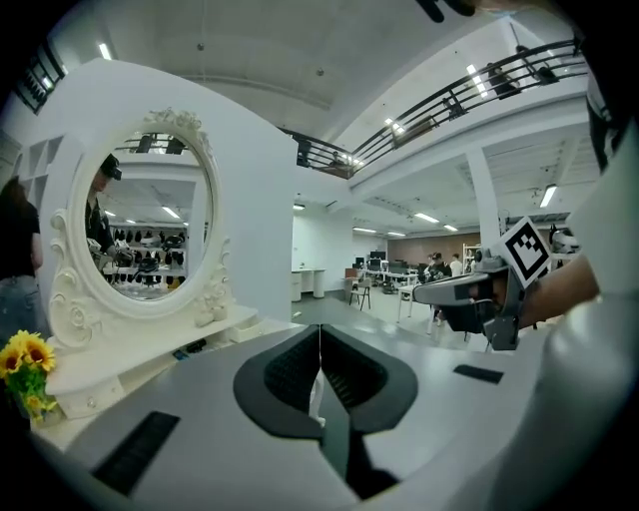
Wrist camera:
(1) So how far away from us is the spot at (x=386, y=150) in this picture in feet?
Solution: 9.1
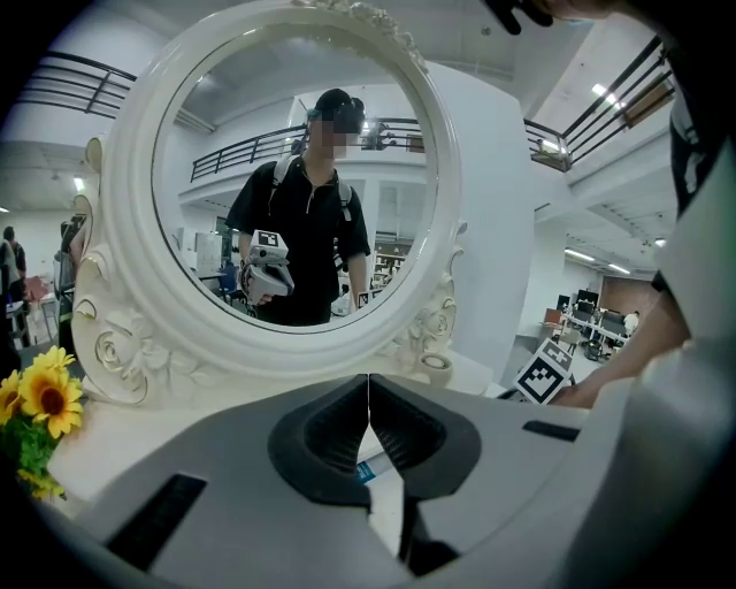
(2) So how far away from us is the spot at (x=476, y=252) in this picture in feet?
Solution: 1.9
